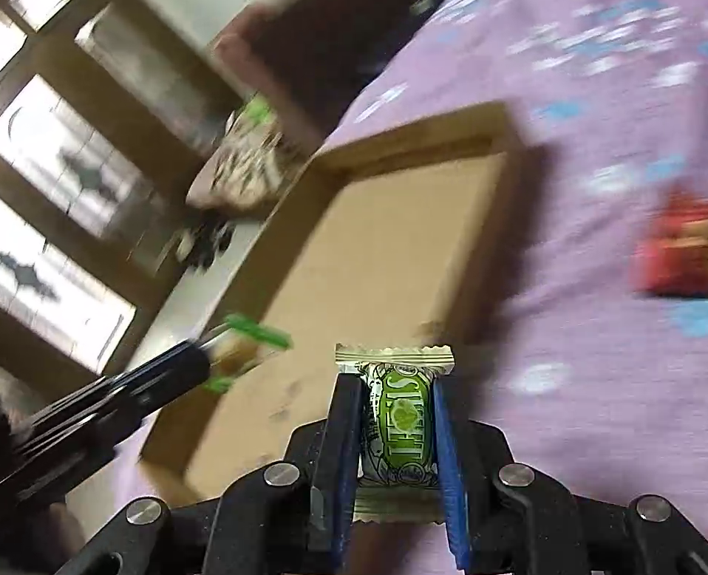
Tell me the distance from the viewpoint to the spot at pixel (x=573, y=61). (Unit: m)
The spot at pixel (x=573, y=61) is at a depth of 0.286 m.
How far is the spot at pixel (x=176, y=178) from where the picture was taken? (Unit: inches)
The distance between the lens and the spot at pixel (x=176, y=178) is 118.8 in.
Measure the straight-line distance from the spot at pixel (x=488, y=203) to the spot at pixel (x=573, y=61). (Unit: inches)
The distance from the spot at pixel (x=488, y=203) to the spot at pixel (x=573, y=61) is 6.9 in.
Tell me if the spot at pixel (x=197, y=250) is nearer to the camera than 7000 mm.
Yes
